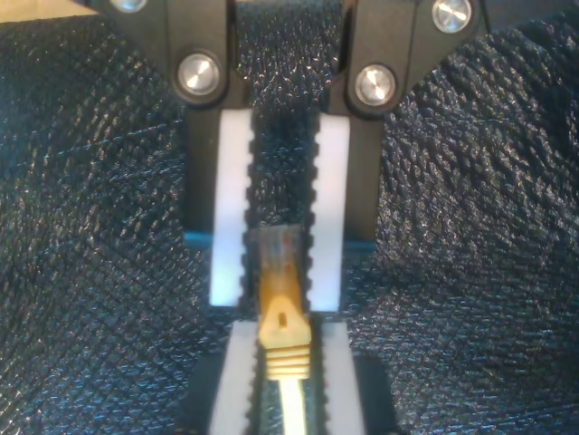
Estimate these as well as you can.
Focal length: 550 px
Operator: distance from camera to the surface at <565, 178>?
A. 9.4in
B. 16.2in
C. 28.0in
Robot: B.
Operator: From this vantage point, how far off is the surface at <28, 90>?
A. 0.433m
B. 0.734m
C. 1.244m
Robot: A.
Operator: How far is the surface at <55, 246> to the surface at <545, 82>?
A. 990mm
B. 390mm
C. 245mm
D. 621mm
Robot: B.
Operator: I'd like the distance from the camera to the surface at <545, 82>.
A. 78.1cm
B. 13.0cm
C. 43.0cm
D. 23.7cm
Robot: C.
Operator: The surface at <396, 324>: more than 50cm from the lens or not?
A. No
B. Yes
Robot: A.
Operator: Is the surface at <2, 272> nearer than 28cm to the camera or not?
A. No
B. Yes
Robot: A.
